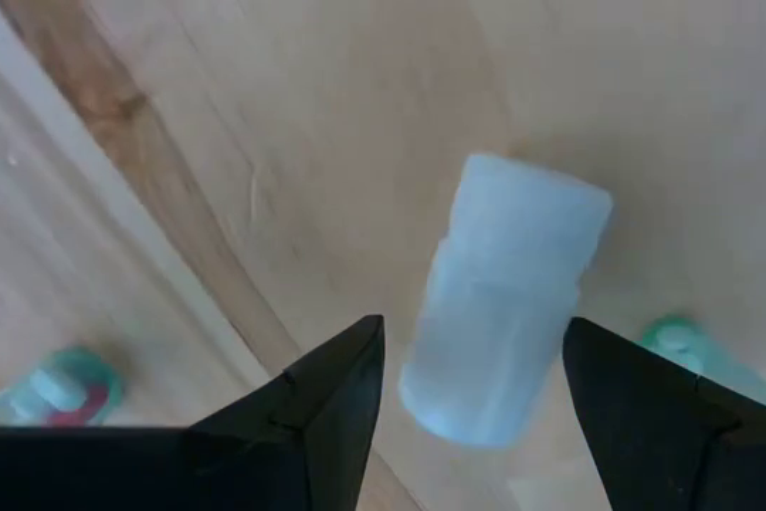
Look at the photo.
Q: lateral offset of the white bottle at [528, 212] from the end effector's fingertips.
Right by 0.3 inches.
Where is the white bottle at [528, 212] vertically relative to where my hand is pointing, in the wrist camera image?
Up by 1.3 inches.
